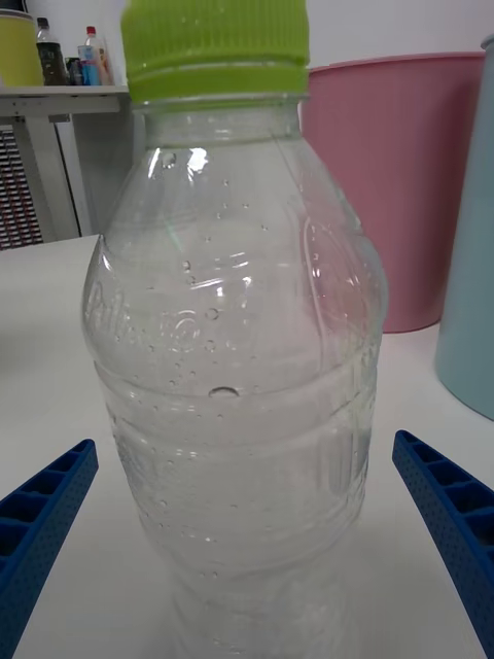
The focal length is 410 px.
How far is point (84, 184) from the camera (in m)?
2.56
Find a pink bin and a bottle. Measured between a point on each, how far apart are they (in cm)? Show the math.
Pink bin: pixel (400, 145), depth ~ 30.5 cm
Bottle: pixel (50, 54), depth ~ 122.6 cm
Difference in the image plane ~ 100.6 cm
Depth difference = 122.6 - 30.5 = 92.1 cm
Straight-line distance = sqrt(difference in the image plane**2 + depth difference**2) = sqrt(100.6**2 + 92.1**2) = 136.4 cm
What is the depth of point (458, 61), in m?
0.28
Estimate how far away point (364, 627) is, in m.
0.16
